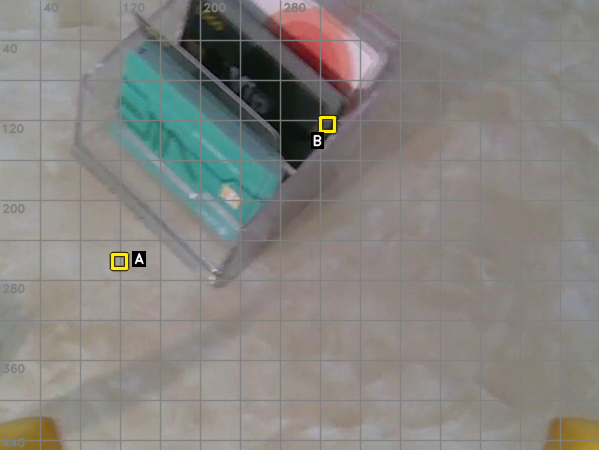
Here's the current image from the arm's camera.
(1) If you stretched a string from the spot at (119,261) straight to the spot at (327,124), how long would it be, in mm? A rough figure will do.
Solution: It's about 119 millimeters.
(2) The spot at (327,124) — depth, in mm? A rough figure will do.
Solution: I'd estimate 242 millimeters.
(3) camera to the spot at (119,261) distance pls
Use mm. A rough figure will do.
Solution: Roughly 266 millimeters from the viewpoint.
